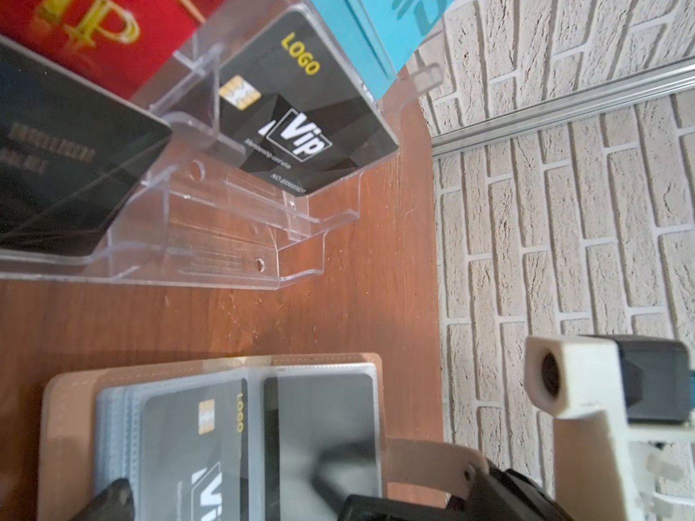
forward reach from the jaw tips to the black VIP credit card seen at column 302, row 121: 2.8 in.
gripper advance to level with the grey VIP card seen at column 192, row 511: 0.5 in.
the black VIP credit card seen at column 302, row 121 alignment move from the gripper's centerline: Right: 0.1 in, up: 3.4 in.
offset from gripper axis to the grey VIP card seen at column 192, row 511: Left: 1.5 in, down: 1.1 in.
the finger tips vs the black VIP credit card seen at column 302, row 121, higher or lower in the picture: Lower.
